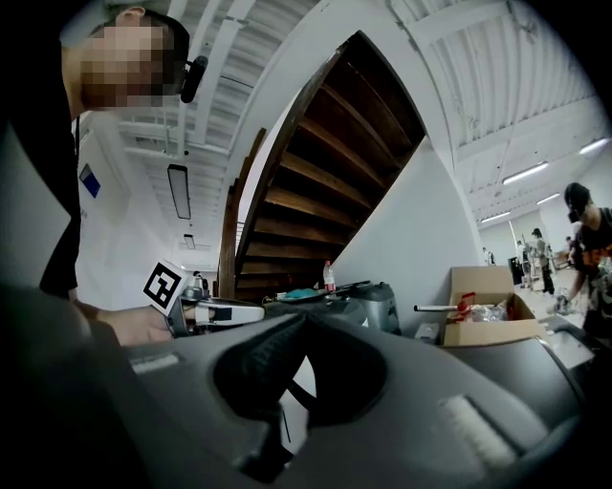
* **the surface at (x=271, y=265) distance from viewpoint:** 1.68 m
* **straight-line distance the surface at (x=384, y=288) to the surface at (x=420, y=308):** 0.50 m
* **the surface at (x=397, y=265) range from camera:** 1.40 m
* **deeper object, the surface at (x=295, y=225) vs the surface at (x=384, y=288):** the surface at (x=295, y=225)
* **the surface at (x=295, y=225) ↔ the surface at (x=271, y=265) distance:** 0.59 m
